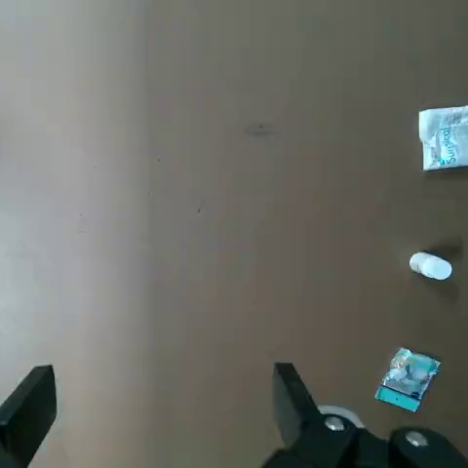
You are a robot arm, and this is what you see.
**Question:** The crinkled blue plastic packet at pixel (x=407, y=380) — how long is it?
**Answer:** 99 millimetres.

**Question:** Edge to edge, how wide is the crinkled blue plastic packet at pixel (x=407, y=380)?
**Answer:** 70 millimetres.

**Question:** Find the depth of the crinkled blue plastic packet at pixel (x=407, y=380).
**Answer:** 630 millimetres.

